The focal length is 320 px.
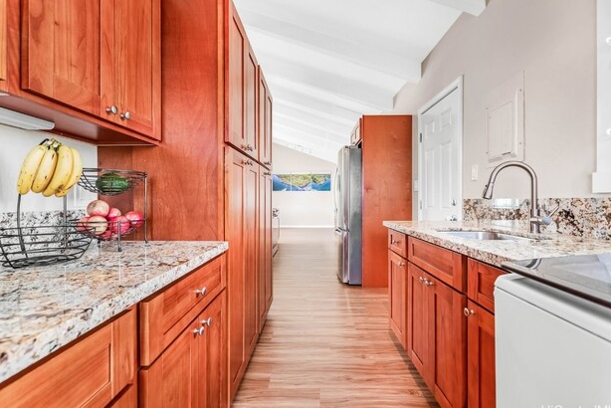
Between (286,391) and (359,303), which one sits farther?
(359,303)

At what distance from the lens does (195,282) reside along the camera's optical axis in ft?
3.37

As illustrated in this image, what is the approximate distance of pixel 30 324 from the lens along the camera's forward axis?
47 cm

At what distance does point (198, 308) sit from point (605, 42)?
184 centimetres

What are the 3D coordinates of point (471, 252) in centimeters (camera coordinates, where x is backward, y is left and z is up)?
(-108, -56, -16)

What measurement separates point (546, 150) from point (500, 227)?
462 mm

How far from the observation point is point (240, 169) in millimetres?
1596

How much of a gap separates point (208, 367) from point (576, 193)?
1.67 metres

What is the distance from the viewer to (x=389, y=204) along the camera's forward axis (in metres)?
3.64

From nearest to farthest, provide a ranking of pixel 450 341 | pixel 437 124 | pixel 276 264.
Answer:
pixel 450 341 → pixel 437 124 → pixel 276 264

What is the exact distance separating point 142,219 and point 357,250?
2.90 metres

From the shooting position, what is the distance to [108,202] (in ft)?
4.63

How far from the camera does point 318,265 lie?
487cm

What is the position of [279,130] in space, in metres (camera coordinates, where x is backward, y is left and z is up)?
(-9.70, 0.81, 2.23)

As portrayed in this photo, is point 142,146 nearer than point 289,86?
Yes

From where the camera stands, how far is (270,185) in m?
2.70

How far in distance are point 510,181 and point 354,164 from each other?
2.10 metres

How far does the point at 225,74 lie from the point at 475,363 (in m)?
1.48

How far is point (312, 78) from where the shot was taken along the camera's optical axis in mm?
4670

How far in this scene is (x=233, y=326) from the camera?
1456 millimetres

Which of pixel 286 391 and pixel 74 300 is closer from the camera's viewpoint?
pixel 74 300

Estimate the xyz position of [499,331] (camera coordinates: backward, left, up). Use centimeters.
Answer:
(-76, -46, -31)

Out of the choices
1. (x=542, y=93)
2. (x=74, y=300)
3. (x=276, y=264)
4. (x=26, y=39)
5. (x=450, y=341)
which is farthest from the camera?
(x=276, y=264)
